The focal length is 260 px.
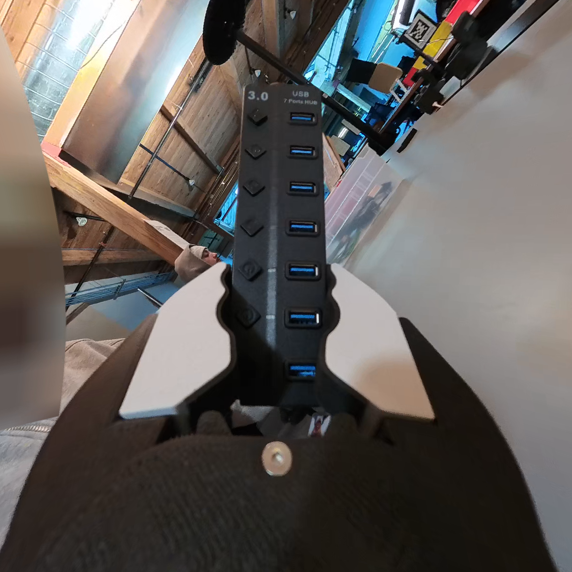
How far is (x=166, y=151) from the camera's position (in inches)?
166.88

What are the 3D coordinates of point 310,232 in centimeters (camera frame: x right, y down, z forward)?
(1.1, -2.5, 12.2)

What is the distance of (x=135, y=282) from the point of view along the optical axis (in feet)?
15.823

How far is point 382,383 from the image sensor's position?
0.233ft

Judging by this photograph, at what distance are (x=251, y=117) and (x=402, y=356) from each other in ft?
0.433

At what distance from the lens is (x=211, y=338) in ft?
0.269

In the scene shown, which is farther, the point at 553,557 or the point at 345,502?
the point at 553,557

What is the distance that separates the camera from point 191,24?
196.8cm

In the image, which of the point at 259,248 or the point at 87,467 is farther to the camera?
the point at 259,248

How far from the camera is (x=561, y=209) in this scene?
0.499 ft

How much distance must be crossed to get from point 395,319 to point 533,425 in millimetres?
73

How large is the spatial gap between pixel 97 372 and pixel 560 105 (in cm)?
35.2

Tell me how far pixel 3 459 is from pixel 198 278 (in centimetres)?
23.5

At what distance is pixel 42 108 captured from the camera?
62.89 inches

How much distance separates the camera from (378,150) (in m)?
3.794

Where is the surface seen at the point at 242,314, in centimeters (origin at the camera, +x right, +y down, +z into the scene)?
(-1.9, 1.2, 11.1)

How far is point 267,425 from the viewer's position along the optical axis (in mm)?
409

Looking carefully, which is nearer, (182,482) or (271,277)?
(182,482)

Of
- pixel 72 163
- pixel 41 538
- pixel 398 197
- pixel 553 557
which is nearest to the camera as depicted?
pixel 41 538

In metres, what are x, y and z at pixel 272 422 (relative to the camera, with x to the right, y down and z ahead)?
(-0.022, 0.209, 0.400)

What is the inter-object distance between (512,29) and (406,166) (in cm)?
26.6

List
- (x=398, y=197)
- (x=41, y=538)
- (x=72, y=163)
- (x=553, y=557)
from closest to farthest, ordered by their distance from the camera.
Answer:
1. (x=41, y=538)
2. (x=553, y=557)
3. (x=398, y=197)
4. (x=72, y=163)

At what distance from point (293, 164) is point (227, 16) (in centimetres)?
204.7
